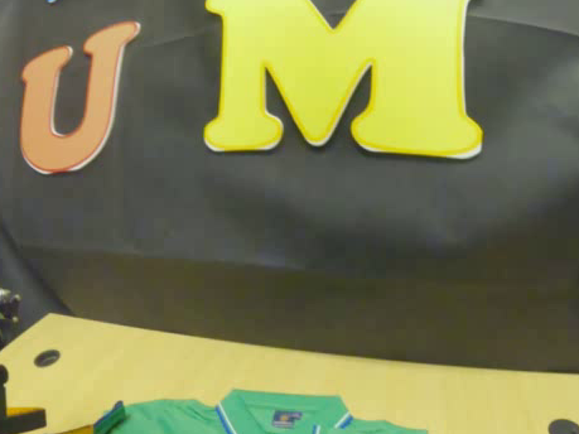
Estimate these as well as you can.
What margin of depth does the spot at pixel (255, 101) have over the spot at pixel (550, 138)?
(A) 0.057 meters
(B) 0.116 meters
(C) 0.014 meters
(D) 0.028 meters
B
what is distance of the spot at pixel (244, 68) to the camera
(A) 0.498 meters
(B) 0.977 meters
A
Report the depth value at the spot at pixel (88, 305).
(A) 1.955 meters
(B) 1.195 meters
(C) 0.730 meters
C
